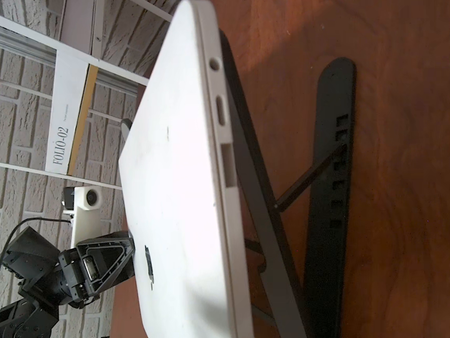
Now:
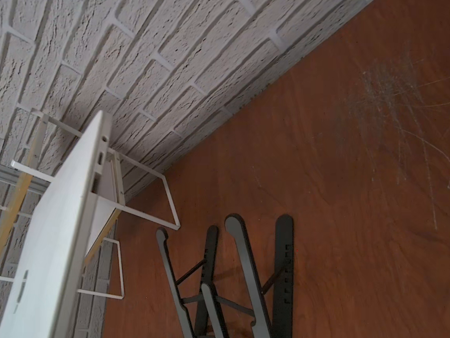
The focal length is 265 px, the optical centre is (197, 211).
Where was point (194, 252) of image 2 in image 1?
hidden
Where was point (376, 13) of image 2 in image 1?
out of view
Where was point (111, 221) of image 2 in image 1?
[88, 85]
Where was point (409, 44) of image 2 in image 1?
out of view
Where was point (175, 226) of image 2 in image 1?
hidden
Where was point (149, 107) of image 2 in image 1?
out of view
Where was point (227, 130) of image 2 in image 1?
out of view
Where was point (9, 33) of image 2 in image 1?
out of view
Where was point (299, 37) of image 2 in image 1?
out of view
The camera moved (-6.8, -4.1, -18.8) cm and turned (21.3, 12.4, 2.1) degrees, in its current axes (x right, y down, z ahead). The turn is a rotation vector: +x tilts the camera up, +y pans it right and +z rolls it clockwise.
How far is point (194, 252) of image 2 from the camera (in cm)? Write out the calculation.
Same point in image 1: hidden, so can't triangulate
Estimated depth ≈ 59.6 cm
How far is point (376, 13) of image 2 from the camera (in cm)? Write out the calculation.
Same point in image 1: out of view, so can't triangulate
Estimated depth ≈ 41.3 cm
